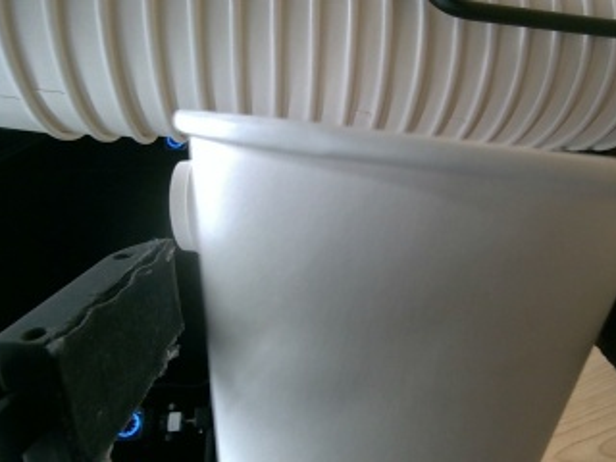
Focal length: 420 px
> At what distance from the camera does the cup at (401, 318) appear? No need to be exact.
5 cm
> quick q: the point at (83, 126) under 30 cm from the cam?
yes
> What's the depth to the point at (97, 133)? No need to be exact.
18 cm
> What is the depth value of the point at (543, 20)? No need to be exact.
15 cm
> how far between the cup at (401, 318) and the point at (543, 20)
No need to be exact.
15 cm
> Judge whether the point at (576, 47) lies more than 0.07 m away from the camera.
yes
